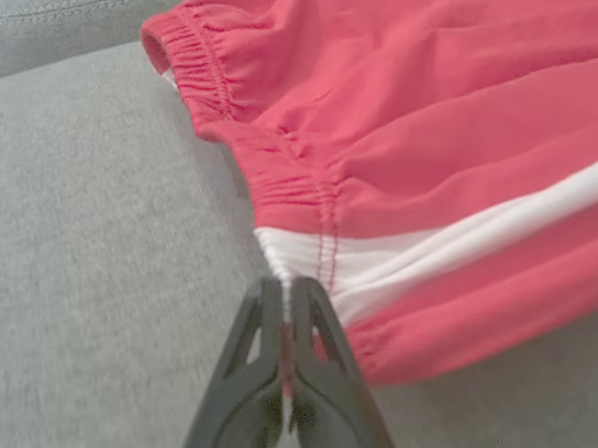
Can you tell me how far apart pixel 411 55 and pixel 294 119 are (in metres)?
0.052

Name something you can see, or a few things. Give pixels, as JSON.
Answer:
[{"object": "garment", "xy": [513, 81]}]

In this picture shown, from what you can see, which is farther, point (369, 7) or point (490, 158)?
point (369, 7)

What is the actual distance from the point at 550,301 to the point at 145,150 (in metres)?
0.157

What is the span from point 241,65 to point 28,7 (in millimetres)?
290

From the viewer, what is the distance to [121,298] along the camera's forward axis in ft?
0.537

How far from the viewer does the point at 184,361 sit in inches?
5.82

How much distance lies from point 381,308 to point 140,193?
11.3 centimetres

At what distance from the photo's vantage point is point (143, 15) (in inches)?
16.61

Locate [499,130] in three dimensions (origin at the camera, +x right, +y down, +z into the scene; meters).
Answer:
(0.060, -0.028, 0.163)

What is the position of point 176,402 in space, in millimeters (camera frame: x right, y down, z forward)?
(-33, 48, 140)

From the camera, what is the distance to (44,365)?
5.91 inches

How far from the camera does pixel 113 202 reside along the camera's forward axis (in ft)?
0.633

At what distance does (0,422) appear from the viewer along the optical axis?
139 millimetres

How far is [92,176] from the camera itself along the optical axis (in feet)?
0.672

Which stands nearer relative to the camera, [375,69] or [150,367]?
[150,367]

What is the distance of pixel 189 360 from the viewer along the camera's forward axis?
0.486 feet

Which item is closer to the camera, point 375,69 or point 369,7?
point 375,69
